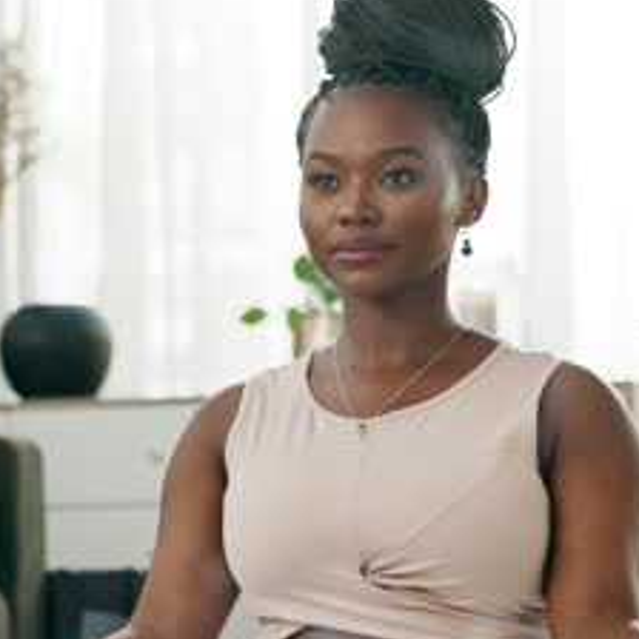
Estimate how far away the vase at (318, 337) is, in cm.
460.9
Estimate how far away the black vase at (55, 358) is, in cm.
465.6
